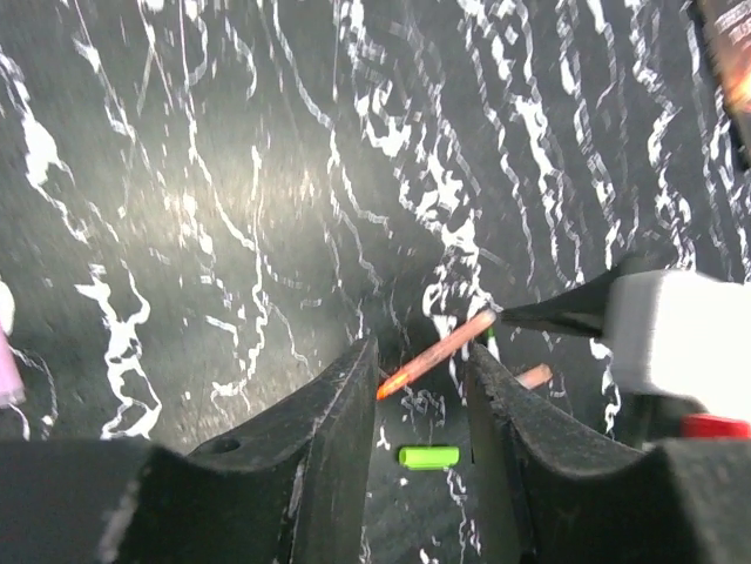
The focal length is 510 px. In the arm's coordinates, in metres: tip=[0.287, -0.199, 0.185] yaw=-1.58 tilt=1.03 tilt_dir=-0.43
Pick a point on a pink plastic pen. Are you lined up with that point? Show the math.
Pink plastic pen: at (5, 384)
Spot straight below the gripper: (261, 325)
Gap right in the picture: about -0.114 m
Gap up in the picture: about -0.023 m
Picture right, in the arm's axes = (cos(yaw), sin(yaw)) = (cos(-1.58), sin(-1.58)) = (-0.009, -1.000)
Picture up, in the arm's axes = (-sin(yaw), cos(yaw)) = (1.000, -0.009)
Move = gap right * picture right + gap up * picture up = -0.114 * (-0.009, -1.000) + (-0.023) * (1.000, -0.009) = (-0.022, 0.114) m
Goal = tip + move = (0.287, -0.199) + (-0.022, 0.114) = (0.265, -0.085) m
Distance to move = sqrt((-0.022)^2 + 0.114^2) = 0.116 m
Lined up (within 0.02 m)? 0.116 >= 0.02, so no
